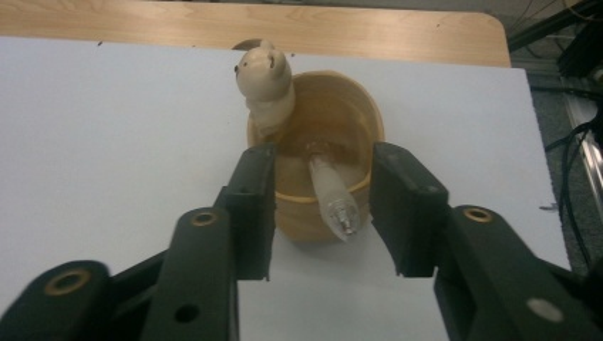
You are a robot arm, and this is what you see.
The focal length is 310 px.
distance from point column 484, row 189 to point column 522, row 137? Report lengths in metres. 0.058
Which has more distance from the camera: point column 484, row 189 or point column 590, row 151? point column 590, row 151
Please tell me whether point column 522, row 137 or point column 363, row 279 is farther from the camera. point column 522, row 137
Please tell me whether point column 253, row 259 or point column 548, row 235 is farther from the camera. point column 548, row 235
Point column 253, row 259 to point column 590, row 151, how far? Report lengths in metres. 1.325
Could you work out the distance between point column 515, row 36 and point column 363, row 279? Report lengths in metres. 1.292
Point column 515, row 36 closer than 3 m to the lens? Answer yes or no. yes
